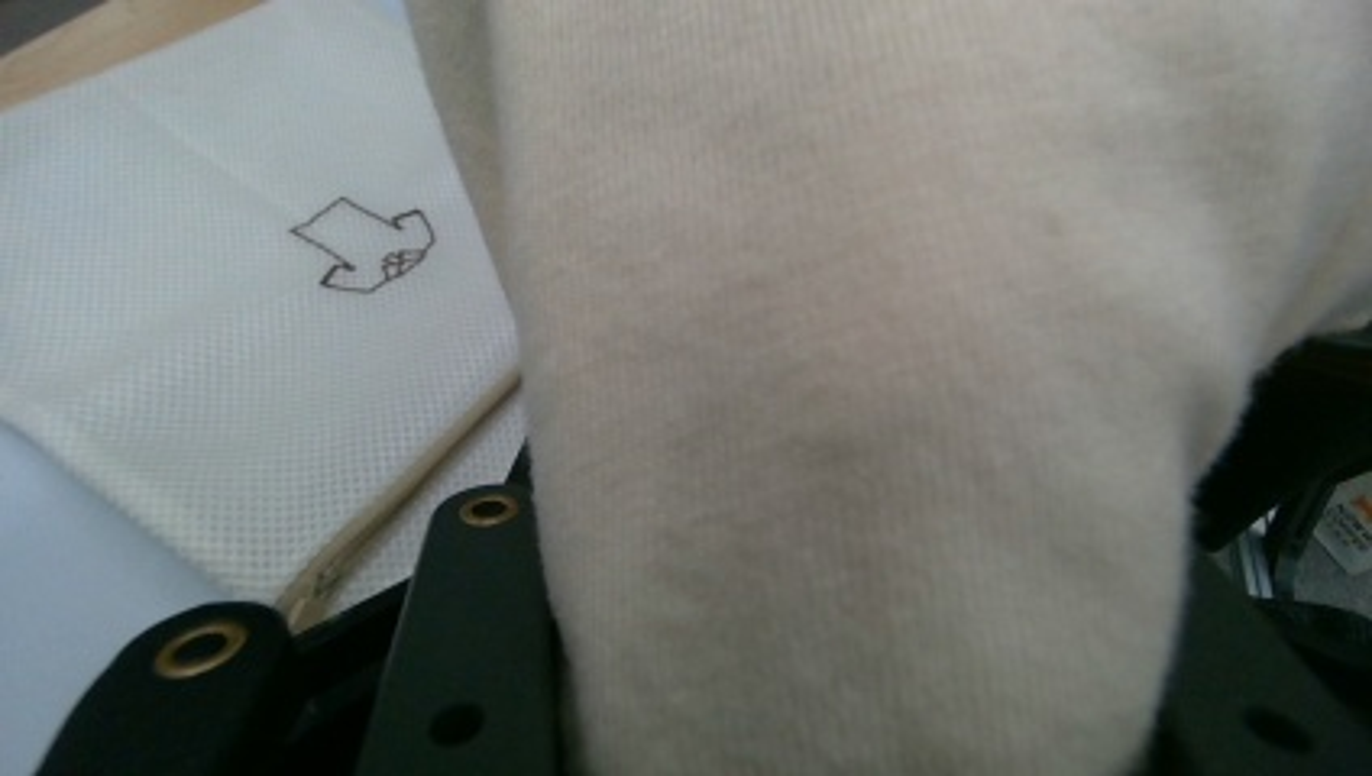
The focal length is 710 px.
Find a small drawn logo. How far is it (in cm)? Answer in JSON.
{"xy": [367, 247], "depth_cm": 33.7}
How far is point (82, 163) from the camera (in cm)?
33.8
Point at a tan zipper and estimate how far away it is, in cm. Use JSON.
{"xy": [402, 486], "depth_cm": 26.6}
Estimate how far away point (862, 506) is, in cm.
5.7
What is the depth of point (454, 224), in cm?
35.2
